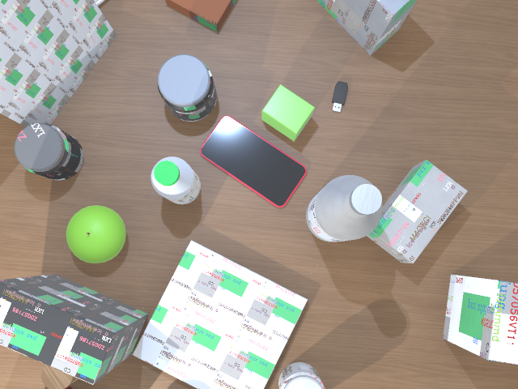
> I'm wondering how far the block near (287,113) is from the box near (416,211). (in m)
About 0.221 meters apart.
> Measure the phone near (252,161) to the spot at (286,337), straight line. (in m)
Just about 0.256 meters.
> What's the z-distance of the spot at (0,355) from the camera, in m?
Roughly 0.893 meters.
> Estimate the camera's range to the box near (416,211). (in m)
0.836 meters, roughly.
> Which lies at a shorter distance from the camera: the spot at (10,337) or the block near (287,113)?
The spot at (10,337).
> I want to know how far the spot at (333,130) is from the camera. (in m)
It's about 0.921 meters away.
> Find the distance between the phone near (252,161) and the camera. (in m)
The phone near (252,161) sits about 0.909 meters away.
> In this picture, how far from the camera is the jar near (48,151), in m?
Somewhere near 0.821 meters.
